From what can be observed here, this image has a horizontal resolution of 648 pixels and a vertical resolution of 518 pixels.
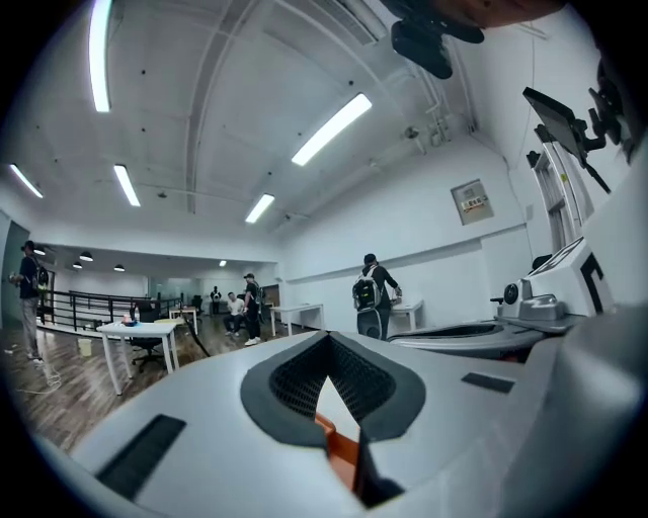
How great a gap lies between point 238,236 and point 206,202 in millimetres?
1333

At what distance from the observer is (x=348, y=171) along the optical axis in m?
2.629

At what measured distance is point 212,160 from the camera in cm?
214.2

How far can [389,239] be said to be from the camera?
2.501 m

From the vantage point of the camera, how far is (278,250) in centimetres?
507.2

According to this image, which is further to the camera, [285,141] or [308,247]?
[308,247]

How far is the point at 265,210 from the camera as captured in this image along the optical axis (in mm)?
3975

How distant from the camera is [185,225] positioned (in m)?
3.197

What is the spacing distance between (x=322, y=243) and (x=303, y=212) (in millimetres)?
1021

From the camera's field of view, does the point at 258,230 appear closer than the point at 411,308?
No

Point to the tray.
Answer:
(341, 444)

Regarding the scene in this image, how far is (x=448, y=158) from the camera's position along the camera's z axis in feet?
5.703

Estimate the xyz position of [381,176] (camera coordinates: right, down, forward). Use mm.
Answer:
(1015, -1502, 2592)

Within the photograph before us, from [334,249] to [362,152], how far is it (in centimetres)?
204.4

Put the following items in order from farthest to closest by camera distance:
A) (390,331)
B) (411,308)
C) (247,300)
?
(247,300) > (390,331) > (411,308)

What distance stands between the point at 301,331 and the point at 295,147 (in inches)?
164.65

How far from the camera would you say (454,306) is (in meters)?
1.781

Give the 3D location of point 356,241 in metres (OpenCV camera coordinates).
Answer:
(0.594, -0.303, 2.989)
